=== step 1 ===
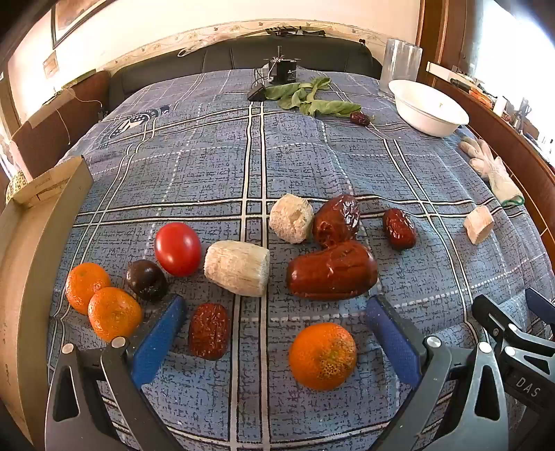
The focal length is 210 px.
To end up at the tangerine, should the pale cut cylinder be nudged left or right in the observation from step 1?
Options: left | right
right
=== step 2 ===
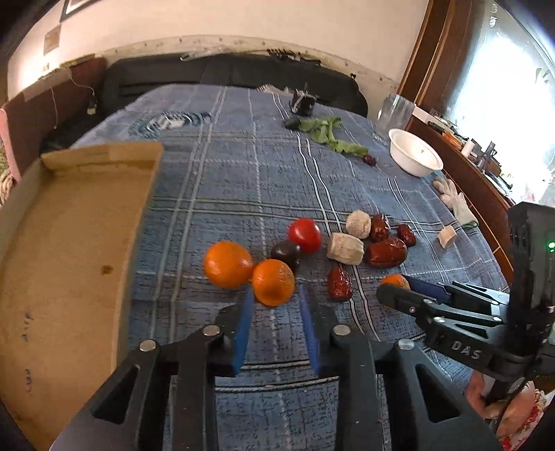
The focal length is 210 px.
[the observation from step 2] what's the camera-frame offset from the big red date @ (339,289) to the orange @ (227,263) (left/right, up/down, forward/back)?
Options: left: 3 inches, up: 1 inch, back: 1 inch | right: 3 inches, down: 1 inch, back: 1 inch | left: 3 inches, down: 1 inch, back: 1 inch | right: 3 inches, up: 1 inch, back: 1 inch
left: 3 inches, up: 1 inch, back: 1 inch
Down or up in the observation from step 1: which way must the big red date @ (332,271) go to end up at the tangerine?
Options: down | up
down
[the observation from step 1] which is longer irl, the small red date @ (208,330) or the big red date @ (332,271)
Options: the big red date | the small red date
the big red date
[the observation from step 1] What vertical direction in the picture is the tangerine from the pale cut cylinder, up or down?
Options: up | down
down
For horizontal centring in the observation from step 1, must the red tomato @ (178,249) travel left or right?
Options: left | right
right
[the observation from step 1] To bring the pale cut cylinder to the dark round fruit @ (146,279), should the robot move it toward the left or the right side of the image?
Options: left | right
left
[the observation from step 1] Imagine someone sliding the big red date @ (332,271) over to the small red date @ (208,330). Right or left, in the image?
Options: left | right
left
